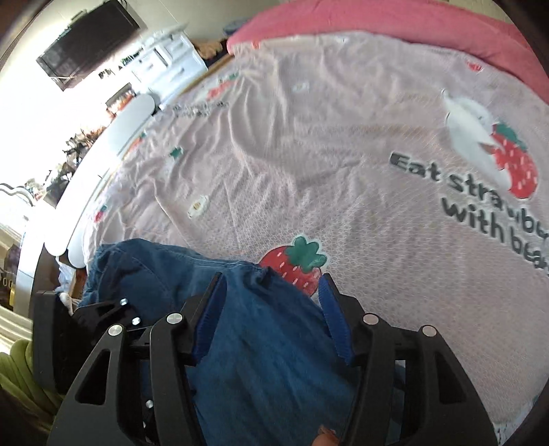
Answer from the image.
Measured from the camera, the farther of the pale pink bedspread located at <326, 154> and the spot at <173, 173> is the spot at <173, 173>.
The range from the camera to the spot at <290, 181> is 21 cm.
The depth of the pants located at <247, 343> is 14 cm.
